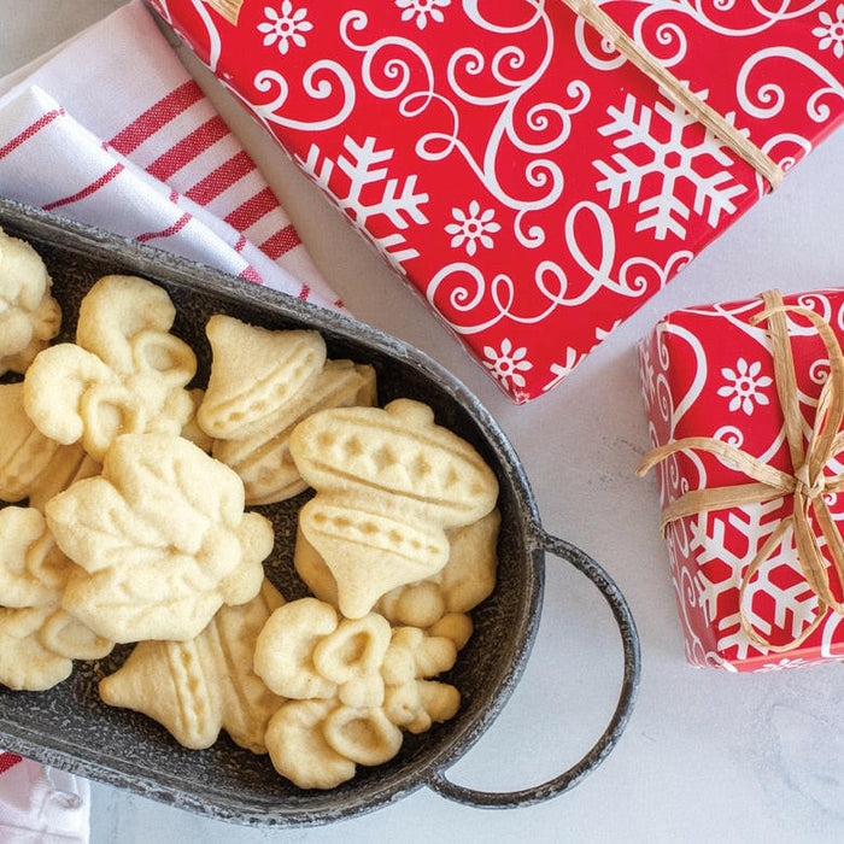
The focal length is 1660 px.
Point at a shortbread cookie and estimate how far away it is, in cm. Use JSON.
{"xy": [158, 540], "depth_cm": 38.5}
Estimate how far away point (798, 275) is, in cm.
44.0
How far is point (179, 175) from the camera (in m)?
0.430
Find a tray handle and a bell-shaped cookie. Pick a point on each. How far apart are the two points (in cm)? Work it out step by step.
Tray handle: at (617, 714), depth ~ 38.1 cm
Bell-shaped cookie: at (275, 437), depth ~ 40.1 cm
Gap in the image plane ~ 10.3 cm
Depth gap = 40.1 - 38.1 = 2.0 cm
Total distance = sqrt(gap in the image plane**2 + depth gap**2) = sqrt(10.3**2 + 2.0**2) = 10.5 cm
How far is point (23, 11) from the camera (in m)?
0.434
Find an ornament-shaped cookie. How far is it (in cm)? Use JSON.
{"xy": [385, 496], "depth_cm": 38.9}
